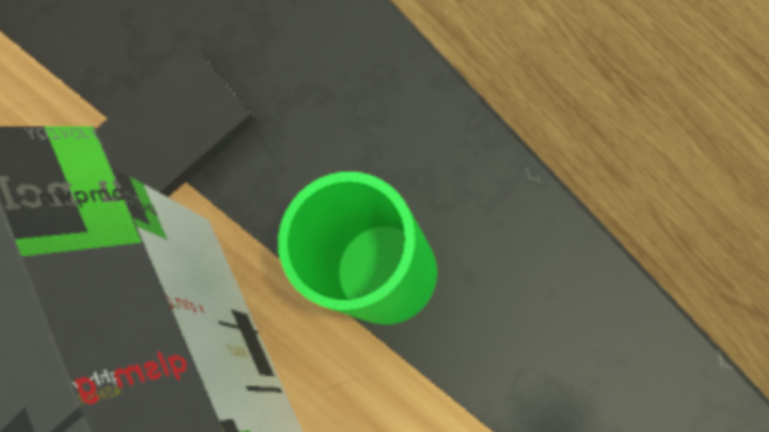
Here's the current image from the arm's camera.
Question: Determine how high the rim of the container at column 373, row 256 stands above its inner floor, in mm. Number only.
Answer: 54

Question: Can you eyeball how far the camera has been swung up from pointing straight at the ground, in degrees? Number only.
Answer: 16

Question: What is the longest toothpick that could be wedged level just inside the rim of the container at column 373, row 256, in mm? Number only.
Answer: 32

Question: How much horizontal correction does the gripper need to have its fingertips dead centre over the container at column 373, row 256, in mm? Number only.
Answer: 69

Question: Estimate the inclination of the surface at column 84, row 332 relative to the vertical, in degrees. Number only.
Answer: 34

